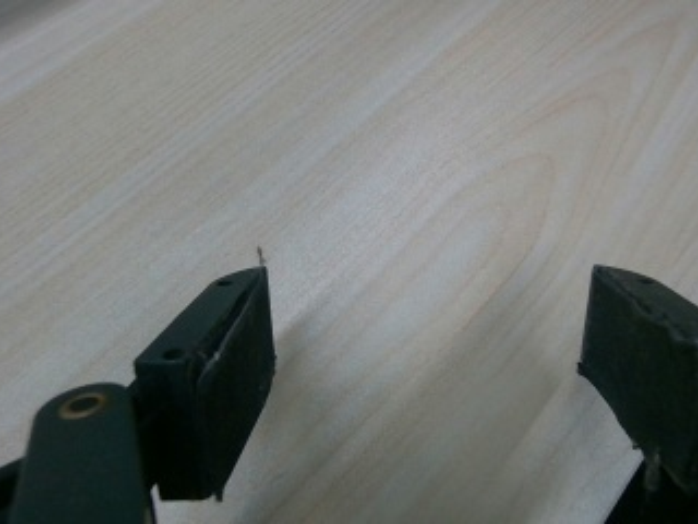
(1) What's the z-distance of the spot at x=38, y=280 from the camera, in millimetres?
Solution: That's 126 mm.
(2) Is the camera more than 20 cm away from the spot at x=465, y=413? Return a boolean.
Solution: false
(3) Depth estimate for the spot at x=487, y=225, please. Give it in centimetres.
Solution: The spot at x=487, y=225 sits about 12.6 cm away.
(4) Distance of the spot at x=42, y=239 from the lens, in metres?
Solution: 0.130 m.
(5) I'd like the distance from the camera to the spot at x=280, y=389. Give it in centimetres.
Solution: 11.3 cm or so.
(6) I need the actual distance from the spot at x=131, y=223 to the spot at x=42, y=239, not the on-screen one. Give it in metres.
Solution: About 0.023 m, straight-line.
